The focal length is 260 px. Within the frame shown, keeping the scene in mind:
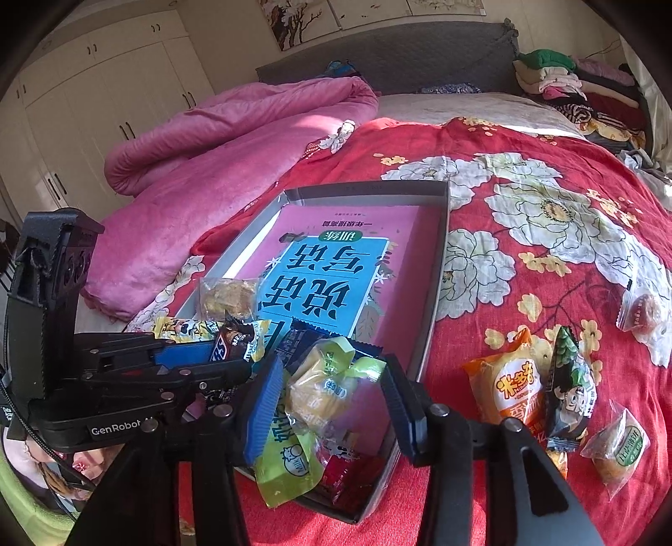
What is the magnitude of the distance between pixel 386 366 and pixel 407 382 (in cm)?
1.3

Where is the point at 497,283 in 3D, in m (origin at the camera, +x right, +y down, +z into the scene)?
(0.128, -0.008, 0.172)

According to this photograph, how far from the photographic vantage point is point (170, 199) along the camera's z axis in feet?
1.169

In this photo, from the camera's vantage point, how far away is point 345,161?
0.417 metres

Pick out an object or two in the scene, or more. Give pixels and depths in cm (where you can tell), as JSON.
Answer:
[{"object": "dark cartoon packet", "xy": [571, 391]}, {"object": "small clear cake packet", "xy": [618, 450]}, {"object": "green-yellow cake packet", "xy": [311, 403], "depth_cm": 10.1}, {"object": "red packet", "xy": [353, 479], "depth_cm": 10.7}, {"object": "grey tray", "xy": [441, 269], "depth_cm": 16.4}, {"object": "orange packet", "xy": [508, 382], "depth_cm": 10.5}]

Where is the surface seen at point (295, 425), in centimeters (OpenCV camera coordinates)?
(-1.6, 5.8, 10.3)

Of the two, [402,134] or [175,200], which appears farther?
[402,134]

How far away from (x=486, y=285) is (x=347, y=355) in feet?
0.452

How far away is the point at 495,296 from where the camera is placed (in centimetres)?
16.5

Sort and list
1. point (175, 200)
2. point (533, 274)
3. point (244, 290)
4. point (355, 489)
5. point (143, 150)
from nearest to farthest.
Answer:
point (355, 489)
point (533, 274)
point (244, 290)
point (175, 200)
point (143, 150)

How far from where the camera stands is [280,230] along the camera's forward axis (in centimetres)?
31.8

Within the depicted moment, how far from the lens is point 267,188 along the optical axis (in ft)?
1.443

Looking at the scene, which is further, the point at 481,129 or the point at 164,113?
the point at 164,113

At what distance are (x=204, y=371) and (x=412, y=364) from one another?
0.126m

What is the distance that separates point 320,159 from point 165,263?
350mm

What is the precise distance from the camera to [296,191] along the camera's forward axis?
335mm

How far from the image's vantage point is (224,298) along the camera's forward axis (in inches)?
8.52

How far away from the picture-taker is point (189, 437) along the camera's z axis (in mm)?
65
